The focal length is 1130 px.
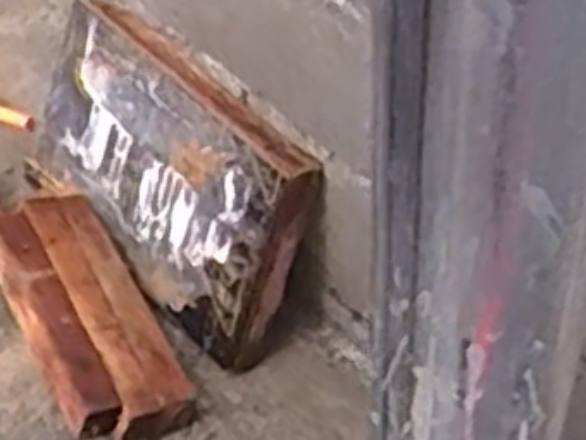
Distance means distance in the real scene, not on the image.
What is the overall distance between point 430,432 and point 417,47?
0.340ft

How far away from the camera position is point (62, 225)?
1327mm

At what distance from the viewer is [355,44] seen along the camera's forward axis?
0.990 metres

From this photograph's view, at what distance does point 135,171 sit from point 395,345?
42.66 inches

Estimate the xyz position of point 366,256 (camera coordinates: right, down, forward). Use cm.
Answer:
(7.4, 3.6, 115.8)

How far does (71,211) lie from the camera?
4.442 ft

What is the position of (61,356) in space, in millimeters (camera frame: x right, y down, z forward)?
(-240, 139, 1171)

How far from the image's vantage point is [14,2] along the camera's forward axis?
1778 mm

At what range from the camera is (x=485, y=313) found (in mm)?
217

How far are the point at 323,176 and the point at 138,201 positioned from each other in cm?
25.4

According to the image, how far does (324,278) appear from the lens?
1256 millimetres

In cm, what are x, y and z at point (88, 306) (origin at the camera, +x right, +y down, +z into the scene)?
(-22.5, 9.3, 124.3)

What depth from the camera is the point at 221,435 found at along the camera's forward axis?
1.211 m

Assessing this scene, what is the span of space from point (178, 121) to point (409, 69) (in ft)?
3.427

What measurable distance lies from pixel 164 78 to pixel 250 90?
0.112 metres

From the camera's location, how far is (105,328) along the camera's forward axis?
1.227 metres

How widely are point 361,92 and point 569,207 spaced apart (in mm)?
832

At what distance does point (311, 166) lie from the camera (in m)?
1.144
